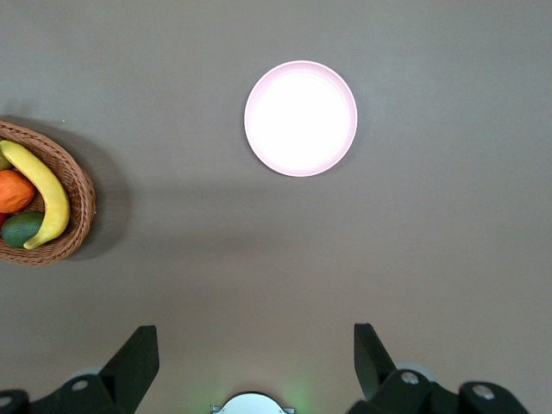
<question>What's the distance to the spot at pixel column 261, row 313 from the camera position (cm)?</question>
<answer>About 68.4 cm.</answer>
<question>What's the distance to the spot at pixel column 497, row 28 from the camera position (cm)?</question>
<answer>About 56.4 cm.</answer>
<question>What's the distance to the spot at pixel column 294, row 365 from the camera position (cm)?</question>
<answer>About 70.8 cm.</answer>
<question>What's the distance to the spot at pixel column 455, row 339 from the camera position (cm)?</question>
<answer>About 68.9 cm.</answer>
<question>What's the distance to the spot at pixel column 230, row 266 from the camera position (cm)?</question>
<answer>About 66.4 cm.</answer>
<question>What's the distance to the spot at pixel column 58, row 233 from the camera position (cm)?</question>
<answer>About 58.1 cm.</answer>
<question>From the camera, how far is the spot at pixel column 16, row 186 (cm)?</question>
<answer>58.2 cm or so.</answer>
